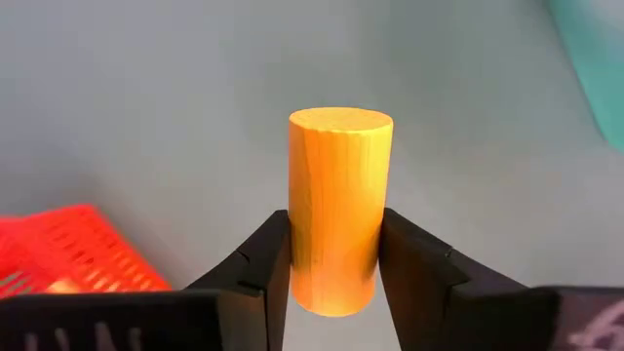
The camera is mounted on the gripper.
The point at (36,153) nearer to the lens than the yellow cylinder block at (340,175)? Yes or no?
=> No
How far from the camera would you say the point at (582,129) is? No need to be exact. Write numbers in words.
=> Seventeen centimetres
Is the point at (383,337) farther from the camera than the point at (314,127)? Yes or no?
=> Yes
